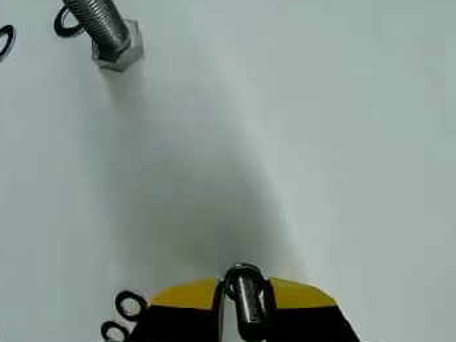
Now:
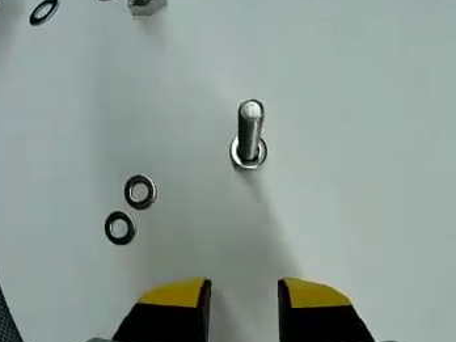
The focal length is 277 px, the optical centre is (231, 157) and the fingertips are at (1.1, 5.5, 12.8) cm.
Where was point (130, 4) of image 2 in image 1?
[95, 57]
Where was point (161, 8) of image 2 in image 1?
[137, 60]
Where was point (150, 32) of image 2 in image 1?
[123, 92]
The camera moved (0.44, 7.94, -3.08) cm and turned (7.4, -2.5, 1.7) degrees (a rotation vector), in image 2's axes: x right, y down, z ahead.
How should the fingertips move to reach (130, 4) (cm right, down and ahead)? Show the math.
In image 1: (95, 57)
Lens distortion: too large to triangulate
Depth by eye ≈ 17.7 cm
Right of the camera ≈ -7.7 cm
Down from the camera ≈ -11.7 cm
From the fingertips = (right, down, depth) - fingertips = (-7.7, -11.7, 17.7) - (1.1, 5.5, 12.8) = (-8.8, -17.2, 4.9) cm
Between the fingers? no
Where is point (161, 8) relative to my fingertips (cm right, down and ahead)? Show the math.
In image 1: (137, 60)
Lens distortion: too large to triangulate
Depth by eye ≈ 18.7 cm
Right of the camera ≈ -5.4 cm
Down from the camera ≈ -11.6 cm
From the fingertips = (right, down, depth) - fingertips = (-5.4, -11.6, 18.7) - (1.1, 5.5, 12.8) = (-6.5, -17.1, 5.9) cm
Between the fingers? no
